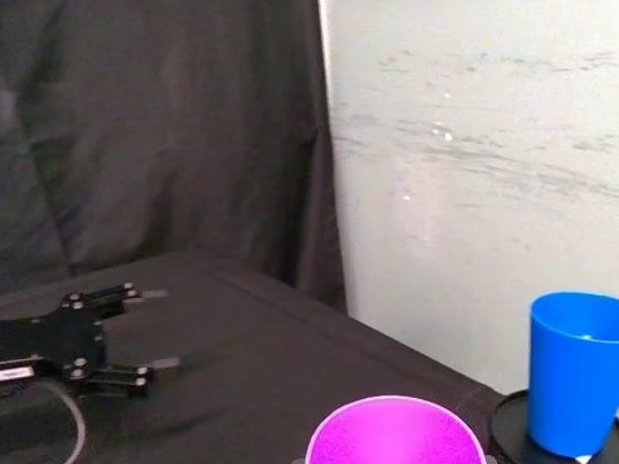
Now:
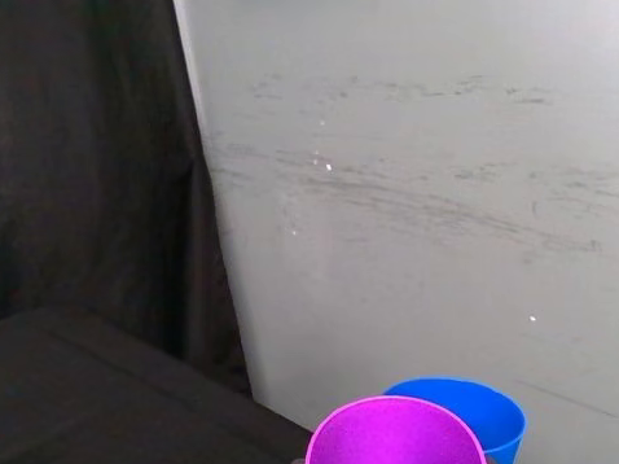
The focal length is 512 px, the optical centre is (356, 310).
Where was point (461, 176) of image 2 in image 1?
[579, 147]
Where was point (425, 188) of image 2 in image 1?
[541, 157]
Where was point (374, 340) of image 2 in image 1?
[475, 299]
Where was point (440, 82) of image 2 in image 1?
[568, 58]
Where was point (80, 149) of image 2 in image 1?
[231, 112]
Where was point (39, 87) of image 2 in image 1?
[205, 57]
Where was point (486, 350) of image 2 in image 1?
hidden
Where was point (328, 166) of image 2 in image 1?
[448, 136]
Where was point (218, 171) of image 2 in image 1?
[339, 139]
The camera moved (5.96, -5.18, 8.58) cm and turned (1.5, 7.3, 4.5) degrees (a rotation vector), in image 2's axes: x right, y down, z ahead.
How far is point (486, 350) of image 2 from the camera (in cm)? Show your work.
Match in image 1: hidden, so can't triangulate
Depth by eye ≈ 65.6 cm
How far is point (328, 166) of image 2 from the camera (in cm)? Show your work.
Match in image 1: (448, 136)
Lens distortion: small
Without the rotation = (448, 136) rotated by (-1.5, -7.3, -4.5) degrees = (368, 149)
Disparity in x = 368 - 328 = 40 px
Pixels from centre = 368 - 356 = 12 px
Depth = (focal length × move right - pixels from centre × move ahead) / disparity = (512 × 5.96 - 12 × 8.58) / 40 = (3051.52 - 102.96) / 40 = 2948.56 / 40 = 73.7 cm
